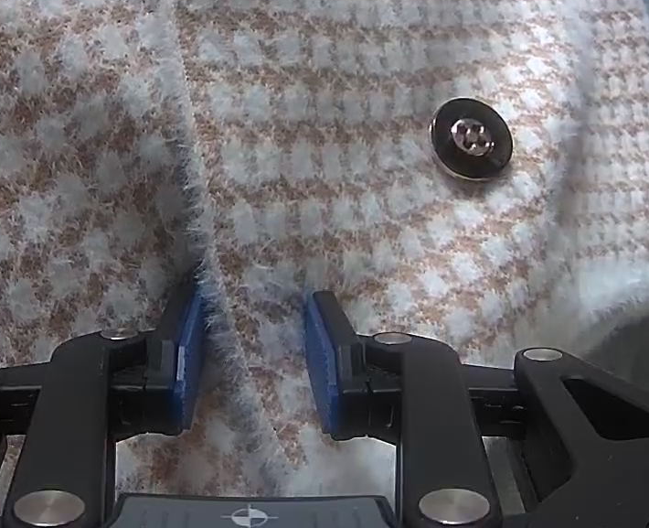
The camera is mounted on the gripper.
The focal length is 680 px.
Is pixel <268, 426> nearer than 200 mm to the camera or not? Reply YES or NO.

YES

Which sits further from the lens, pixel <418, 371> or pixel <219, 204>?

pixel <219, 204>

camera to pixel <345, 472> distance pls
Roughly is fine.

about 162 mm

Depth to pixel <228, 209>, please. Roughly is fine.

about 160 mm

